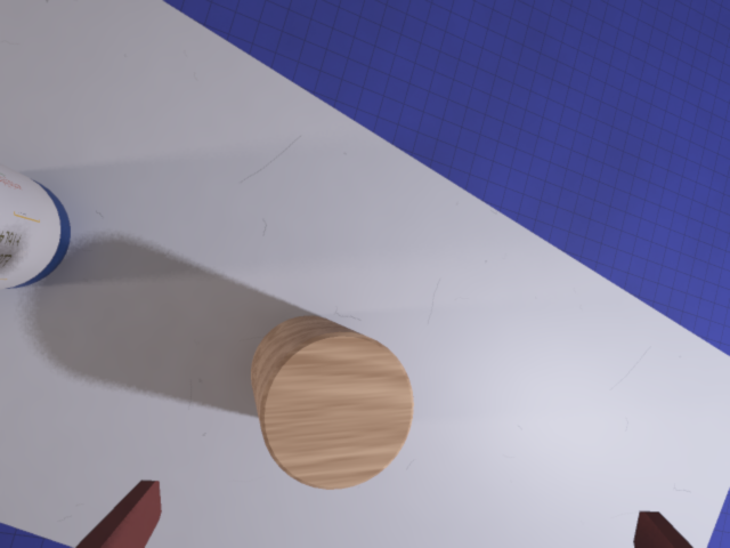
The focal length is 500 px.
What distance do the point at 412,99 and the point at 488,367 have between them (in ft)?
0.51

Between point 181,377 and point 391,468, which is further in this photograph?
point 391,468

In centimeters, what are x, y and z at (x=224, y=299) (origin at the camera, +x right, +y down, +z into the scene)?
(-7.0, 1.3, 24.6)

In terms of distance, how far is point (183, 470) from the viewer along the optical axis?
0.24m

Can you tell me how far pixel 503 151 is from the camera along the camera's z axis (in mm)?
288

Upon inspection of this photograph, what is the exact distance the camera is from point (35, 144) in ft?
0.74

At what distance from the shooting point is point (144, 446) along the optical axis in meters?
0.24

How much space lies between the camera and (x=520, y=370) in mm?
290

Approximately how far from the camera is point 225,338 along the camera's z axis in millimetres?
246

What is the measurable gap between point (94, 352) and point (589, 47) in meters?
0.32

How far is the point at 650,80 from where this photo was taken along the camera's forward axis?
0.32m

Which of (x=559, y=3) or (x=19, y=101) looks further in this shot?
(x=559, y=3)

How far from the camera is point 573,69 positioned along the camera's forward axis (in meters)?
0.30

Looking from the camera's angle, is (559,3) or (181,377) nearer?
(181,377)

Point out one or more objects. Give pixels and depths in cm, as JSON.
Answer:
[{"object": "cylinder", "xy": [330, 402], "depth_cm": 17.9}]

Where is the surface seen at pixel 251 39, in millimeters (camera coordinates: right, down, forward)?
(-57, -118, 251)

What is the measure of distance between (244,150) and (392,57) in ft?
0.32

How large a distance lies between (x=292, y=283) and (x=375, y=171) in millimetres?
75
